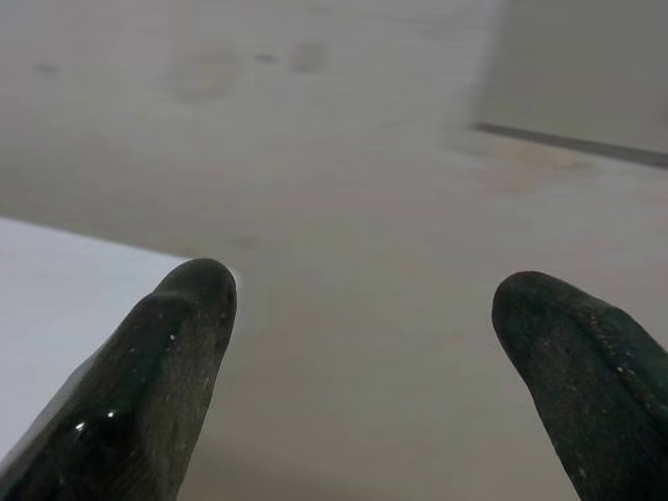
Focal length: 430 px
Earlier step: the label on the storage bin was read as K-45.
Q1. For the white worktop located at [72, 302] and pixel [529, 275], which is farther from the camera? Answer in a sentence.
A1. For the white worktop located at [72, 302] versus pixel [529, 275], the deeper object is the white worktop located at [72, 302].

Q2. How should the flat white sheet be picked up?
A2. Gently pinch it by an edge.

Q3. How far does the camera sit from pixel [500, 160]? Answer in a sentence.
A3. Pixel [500, 160] lies at roughly 35.7 cm from the camera.

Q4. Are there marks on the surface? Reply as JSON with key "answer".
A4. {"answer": "yes"}

Q5. Give the depth of pixel [520, 144] relative to the camera. Answer in a sentence.
A5. The camera is separated from pixel [520, 144] by 34.8 cm.

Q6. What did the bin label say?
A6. The bin label said K-45.

Q7. Distance of pixel [384, 76] from the lens? Answer in a sentence.
A7. The distance between the lens and pixel [384, 76] is 35.0 cm.

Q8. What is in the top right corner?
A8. It is a flat, plain grey object with a dark lower edge.

